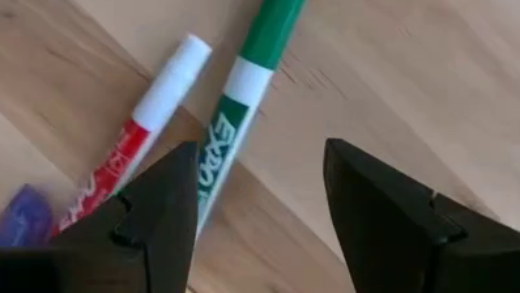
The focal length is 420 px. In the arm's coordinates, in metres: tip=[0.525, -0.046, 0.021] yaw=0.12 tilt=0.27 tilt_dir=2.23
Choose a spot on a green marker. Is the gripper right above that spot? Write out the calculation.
Green marker: pixel (267, 45)
Going straight down, the gripper lands at: (268, 137)
Error right in the image: about -0.001 m
Error up in the image: about 0.028 m
Image right, in the arm's axes = (cos(yaw), sin(yaw)) = (cos(0.12), sin(0.12)) = (0.993, 0.120)
Image up, in the arm's axes = (-sin(yaw), cos(yaw)) = (-0.120, 0.993)
Move = error right * image right + error up * image up = -0.001 * (0.993, 0.120) + 0.028 * (-0.120, 0.993) = (-0.004, 0.028) m
Goal = tip + move = (0.525, -0.046) + (-0.004, 0.028) = (0.521, -0.018) m
Distance to move = sqrt((-0.004)^2 + 0.028^2) = 0.028 m
Lined up (within 0.02 m)? 0.028 >= 0.02, so no
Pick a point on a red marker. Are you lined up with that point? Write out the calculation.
Red marker: pixel (144, 131)
Going straight down, the gripper lands at: (268, 137)
Error right in the image: about -0.037 m
Error up in the image: about 0.001 m
Image right, in the arm's axes = (cos(yaw), sin(yaw)) = (cos(0.12), sin(0.12)) = (0.993, 0.120)
Image up, in the arm's axes = (-sin(yaw), cos(yaw)) = (-0.120, 0.993)
Move = error right * image right + error up * image up = -0.037 * (0.993, 0.120) + 0.001 * (-0.120, 0.993) = (-0.037, -0.003) m
Goal = tip + move = (0.525, -0.046) + (-0.037, -0.003) = (0.488, -0.049) m
Distance to move = sqrt((-0.037)^2 + (-0.003)^2) = 0.037 m
Lined up (within 0.02 m)? 0.037 >= 0.02, so no
